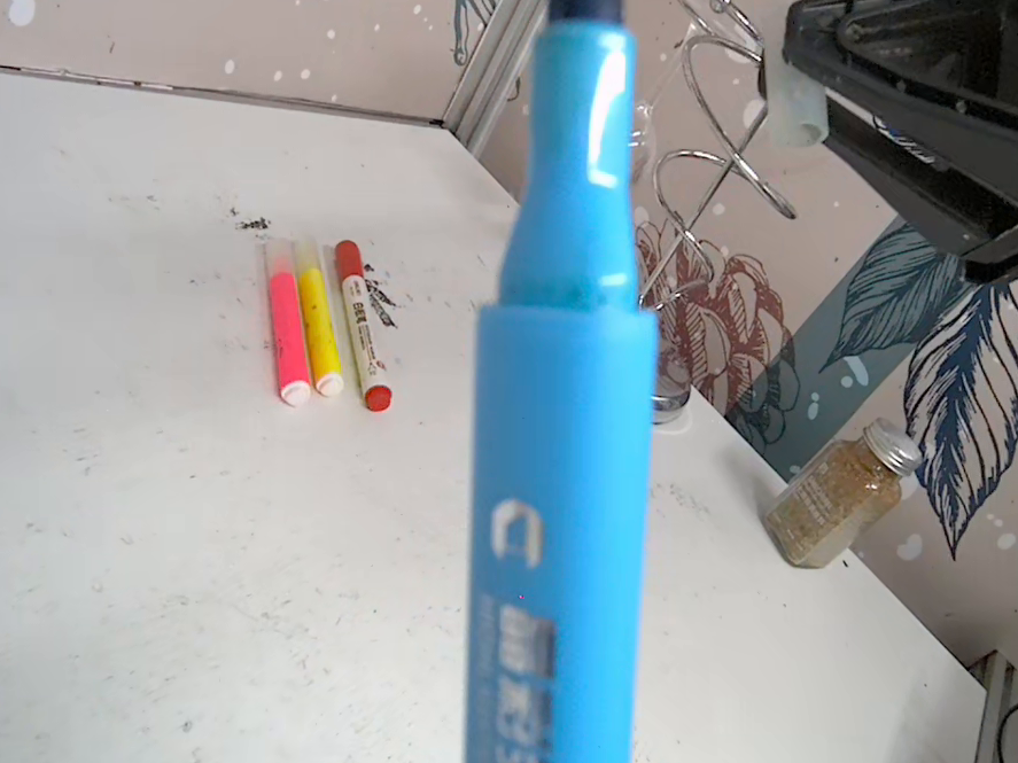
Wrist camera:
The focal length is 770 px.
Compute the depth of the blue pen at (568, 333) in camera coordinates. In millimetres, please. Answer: 55 millimetres
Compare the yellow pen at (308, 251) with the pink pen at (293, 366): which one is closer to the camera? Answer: the pink pen
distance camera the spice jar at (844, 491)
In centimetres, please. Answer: 56.3 centimetres
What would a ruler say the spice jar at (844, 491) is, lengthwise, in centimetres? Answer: 11.9 centimetres
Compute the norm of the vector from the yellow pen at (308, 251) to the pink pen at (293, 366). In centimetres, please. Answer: 11.8 centimetres
